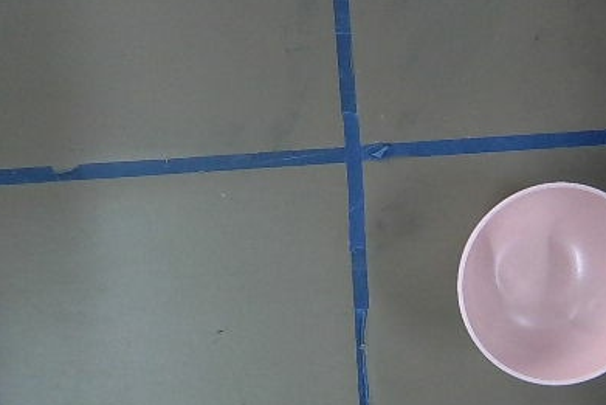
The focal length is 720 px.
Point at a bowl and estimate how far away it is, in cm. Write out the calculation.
Position in the image: (560, 264)
Edge pixels: (557, 183), (557, 384)
Size in the image = 384 - 183 = 201 px
Physical size ≈ 11.9 cm
Depth = focal length * physical size / size in the image = 720 * 11.9 / 201 = 42.6 cm
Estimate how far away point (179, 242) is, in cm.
45.7
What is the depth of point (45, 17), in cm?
44.1
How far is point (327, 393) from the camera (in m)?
0.472
